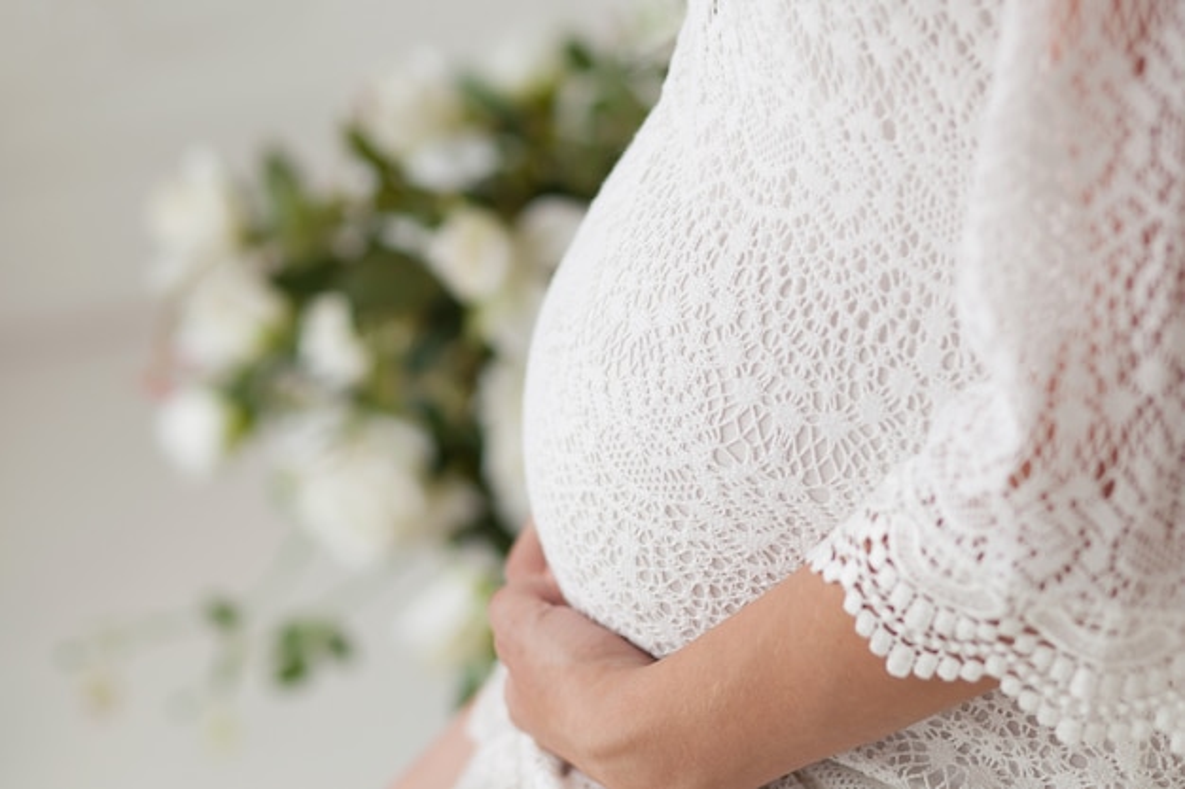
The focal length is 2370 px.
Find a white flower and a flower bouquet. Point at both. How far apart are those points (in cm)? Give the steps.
White flower: pixel (366, 487), depth ≈ 148.8 cm
Flower bouquet: pixel (389, 320), depth ≈ 149.9 cm
Gap across the image ≈ 10.6 cm
Depth gap = 149.9 - 148.8 = 1.1 cm
Total distance = √(gap across the image² + depth gap²) = √(10.6² + 1.1²) = 10.7 cm
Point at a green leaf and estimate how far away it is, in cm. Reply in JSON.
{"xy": [389, 286], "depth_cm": 149.5}
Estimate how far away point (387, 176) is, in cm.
150.6
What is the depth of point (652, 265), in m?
0.98
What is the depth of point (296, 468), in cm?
153.7
